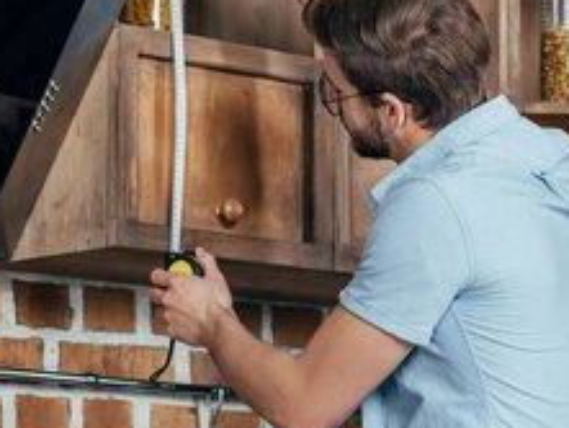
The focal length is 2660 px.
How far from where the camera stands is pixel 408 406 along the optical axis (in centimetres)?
310

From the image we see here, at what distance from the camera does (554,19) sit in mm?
4276

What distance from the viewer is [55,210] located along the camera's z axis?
371 cm

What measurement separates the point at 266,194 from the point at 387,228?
76 cm

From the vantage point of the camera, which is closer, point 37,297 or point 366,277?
point 366,277

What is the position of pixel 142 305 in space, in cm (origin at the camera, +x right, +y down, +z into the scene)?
(-22, 14, 406)

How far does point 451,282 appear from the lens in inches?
119

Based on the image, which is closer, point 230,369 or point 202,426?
point 230,369

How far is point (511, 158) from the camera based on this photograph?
10.2 feet

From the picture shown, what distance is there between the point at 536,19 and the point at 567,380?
5.03 feet

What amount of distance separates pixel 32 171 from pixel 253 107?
13.0 inches

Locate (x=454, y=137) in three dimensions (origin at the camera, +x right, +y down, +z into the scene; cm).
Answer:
(20, -9, 313)

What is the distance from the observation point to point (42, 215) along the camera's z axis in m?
3.73

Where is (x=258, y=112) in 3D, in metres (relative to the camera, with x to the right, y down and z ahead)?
(-0.04, -0.14, 3.79)

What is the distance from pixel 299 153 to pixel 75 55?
0.39 m

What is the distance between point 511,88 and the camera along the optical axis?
163 inches

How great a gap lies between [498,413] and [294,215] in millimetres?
855

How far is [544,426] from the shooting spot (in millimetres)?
3060

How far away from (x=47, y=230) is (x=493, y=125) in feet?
2.71

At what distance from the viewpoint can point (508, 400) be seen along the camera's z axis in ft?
9.97
